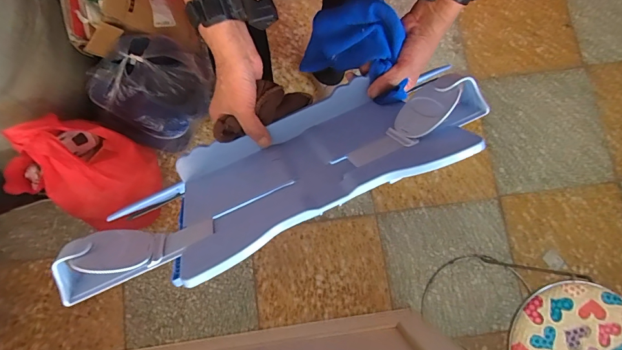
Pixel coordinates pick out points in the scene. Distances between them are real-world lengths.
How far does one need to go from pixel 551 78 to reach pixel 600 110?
8.35 inches

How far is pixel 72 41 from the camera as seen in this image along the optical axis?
100.9cm

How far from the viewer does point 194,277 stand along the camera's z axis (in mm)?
315

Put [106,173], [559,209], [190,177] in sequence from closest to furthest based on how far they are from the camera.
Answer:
1. [190,177]
2. [106,173]
3. [559,209]

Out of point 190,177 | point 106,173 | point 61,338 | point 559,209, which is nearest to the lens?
point 190,177

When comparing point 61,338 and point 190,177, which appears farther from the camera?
point 61,338

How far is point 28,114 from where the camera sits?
906mm

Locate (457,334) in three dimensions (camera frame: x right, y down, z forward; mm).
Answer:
(450, 488, 1168)

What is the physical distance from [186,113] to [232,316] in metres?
0.633

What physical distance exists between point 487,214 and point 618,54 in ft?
2.566

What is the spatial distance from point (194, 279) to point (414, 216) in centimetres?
100.8

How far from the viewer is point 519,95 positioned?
1287 mm

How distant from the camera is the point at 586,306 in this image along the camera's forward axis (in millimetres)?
765

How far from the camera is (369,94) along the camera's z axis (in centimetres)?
49.7

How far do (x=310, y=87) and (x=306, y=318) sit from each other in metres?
0.750

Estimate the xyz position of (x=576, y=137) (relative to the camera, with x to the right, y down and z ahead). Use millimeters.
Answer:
(911, -129, 1309)

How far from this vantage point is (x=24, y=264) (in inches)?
43.52

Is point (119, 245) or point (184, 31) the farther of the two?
point (184, 31)

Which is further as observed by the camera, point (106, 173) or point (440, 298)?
point (440, 298)

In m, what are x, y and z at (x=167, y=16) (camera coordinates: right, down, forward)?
(-0.431, -0.475, 1.104)

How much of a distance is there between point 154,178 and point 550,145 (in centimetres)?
127.6

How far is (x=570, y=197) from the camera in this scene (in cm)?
124.6

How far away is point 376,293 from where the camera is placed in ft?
3.847
